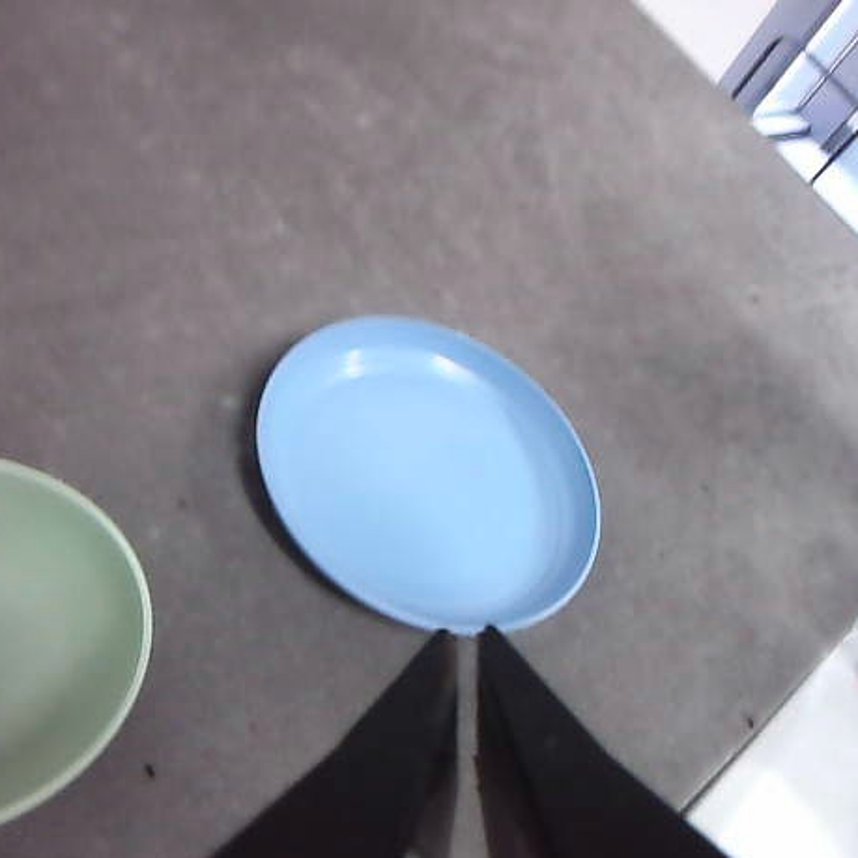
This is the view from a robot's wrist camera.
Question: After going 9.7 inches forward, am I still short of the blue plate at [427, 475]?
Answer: Yes

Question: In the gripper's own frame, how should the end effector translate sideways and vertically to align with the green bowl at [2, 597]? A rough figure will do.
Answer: Left by 8 inches, then down by 4 inches

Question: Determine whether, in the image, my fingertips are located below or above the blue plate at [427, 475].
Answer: Below

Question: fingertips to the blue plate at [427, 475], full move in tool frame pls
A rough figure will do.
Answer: Left by 1 inch, then down by 4 inches, then forward by 13 inches

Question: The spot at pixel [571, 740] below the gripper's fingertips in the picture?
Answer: Yes

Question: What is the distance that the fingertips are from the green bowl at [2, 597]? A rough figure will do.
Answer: 12 inches

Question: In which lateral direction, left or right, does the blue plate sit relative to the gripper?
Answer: Left

